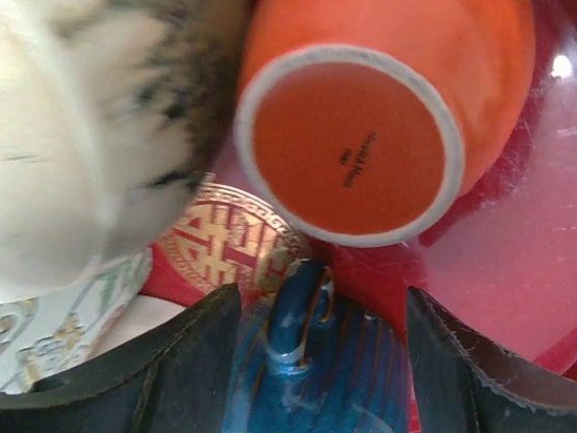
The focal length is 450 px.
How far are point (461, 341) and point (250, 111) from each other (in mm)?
64

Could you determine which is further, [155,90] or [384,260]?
[384,260]

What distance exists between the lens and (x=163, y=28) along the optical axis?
0.075 m

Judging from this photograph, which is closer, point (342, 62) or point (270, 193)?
point (342, 62)

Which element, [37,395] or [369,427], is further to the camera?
[369,427]

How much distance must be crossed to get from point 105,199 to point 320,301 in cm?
9.2

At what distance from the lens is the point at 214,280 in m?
0.203

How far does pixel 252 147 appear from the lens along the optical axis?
7.8cm

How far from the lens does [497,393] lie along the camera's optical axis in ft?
0.205

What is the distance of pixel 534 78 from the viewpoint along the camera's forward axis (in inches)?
4.09

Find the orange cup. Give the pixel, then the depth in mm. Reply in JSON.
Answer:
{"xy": [357, 125], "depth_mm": 69}

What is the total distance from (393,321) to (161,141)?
129 millimetres

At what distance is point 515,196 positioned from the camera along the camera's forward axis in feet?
0.411

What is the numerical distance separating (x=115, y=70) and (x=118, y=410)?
5.0 cm

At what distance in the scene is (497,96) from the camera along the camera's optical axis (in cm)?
7.1

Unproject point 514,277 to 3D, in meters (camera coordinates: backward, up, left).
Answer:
(-0.145, -0.021, -0.077)

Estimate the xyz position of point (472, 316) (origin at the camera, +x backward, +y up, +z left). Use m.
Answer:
(-0.163, -0.038, -0.070)

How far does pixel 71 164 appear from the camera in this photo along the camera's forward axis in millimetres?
69

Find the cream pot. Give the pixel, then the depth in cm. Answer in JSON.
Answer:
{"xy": [33, 125], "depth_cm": 6.4}

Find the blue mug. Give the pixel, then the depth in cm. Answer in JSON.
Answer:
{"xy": [322, 371], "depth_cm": 14.6}
